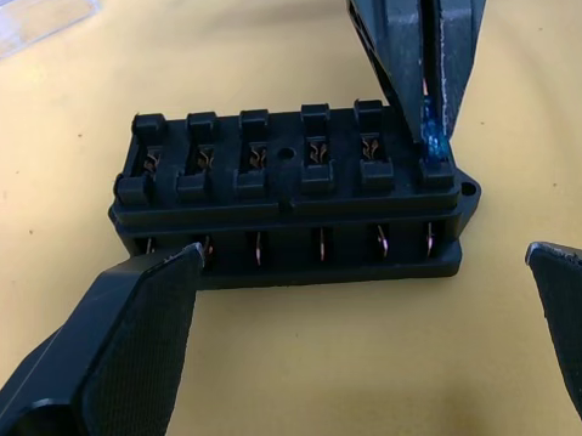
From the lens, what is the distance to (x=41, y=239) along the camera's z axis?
0.162 meters

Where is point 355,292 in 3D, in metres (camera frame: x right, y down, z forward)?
(0.018, 0.021, 0.133)

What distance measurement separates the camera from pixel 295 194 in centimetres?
12.3

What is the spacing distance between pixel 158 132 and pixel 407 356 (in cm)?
9.1

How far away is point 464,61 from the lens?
112 mm

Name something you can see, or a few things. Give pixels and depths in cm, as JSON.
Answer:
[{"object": "blue fuse", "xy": [433, 143], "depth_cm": 11.8}]

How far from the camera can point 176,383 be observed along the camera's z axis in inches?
3.43

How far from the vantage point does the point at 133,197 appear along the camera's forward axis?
0.414 ft

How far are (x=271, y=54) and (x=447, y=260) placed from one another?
0.379 feet

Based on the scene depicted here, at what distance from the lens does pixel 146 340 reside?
0.242ft

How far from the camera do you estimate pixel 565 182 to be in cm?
14.0

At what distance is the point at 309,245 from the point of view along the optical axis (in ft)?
0.428

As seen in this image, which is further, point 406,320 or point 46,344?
point 406,320

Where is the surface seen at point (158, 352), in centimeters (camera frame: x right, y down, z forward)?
(-2.1, 2.2, 7.8)

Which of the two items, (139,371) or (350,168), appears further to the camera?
(350,168)

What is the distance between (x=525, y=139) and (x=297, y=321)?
95 millimetres

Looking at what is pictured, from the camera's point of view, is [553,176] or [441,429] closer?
[441,429]

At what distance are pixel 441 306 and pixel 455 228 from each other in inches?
0.83
